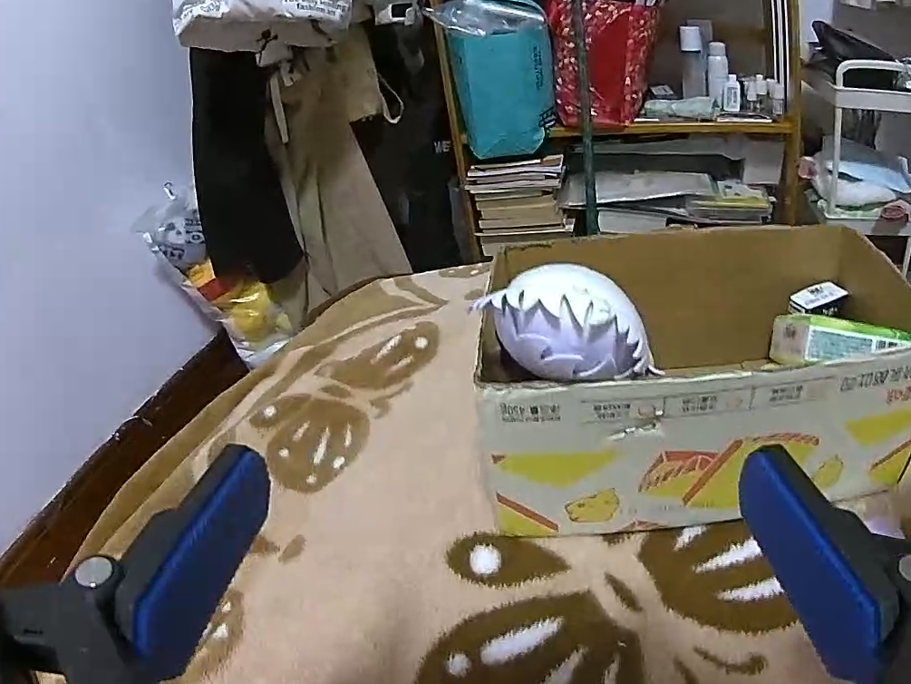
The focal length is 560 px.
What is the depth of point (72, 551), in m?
0.765
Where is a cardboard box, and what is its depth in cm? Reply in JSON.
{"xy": [651, 452], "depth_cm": 24.2}
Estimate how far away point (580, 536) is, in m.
0.281
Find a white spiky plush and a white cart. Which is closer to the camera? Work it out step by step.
White spiky plush: at (566, 321), depth ≈ 20.8 cm
White cart: at (842, 96), depth ≈ 74.9 cm
Comparison: 20.8 < 74.9
Answer: white spiky plush
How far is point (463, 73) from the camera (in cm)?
98.4
